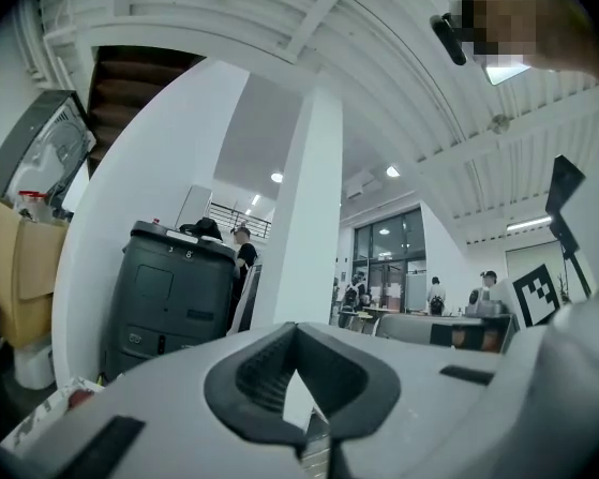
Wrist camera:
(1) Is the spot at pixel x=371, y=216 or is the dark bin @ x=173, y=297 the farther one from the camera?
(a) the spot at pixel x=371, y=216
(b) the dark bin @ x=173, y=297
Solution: (a) the spot at pixel x=371, y=216
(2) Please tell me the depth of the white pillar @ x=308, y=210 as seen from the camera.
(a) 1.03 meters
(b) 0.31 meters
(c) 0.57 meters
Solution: (c) 0.57 meters
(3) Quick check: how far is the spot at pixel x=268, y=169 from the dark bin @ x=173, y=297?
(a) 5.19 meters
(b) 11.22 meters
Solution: (a) 5.19 meters
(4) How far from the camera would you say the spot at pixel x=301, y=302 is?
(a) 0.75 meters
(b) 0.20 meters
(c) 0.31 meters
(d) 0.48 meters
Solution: (d) 0.48 meters
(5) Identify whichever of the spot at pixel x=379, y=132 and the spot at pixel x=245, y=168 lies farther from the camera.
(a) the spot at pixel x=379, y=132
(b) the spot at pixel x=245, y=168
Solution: (b) the spot at pixel x=245, y=168
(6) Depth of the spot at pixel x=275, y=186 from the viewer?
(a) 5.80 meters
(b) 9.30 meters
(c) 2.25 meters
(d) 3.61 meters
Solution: (a) 5.80 meters
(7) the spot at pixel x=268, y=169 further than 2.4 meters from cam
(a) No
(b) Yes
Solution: (b) Yes
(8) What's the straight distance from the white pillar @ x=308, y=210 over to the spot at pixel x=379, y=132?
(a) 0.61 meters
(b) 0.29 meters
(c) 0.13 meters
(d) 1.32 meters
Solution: (d) 1.32 meters
